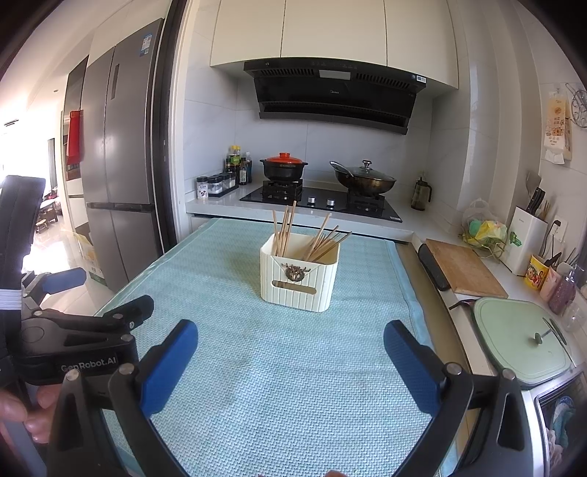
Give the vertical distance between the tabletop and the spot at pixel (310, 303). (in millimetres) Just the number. 22
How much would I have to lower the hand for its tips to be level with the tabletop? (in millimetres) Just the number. 253
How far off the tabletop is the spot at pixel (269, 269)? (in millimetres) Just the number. 89
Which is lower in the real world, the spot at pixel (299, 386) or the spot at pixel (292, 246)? spot at pixel (299, 386)
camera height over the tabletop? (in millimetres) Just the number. 346
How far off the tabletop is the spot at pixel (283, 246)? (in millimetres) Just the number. 97
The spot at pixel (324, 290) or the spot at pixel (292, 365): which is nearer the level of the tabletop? spot at pixel (292, 365)
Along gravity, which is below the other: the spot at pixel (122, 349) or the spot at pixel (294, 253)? spot at pixel (294, 253)
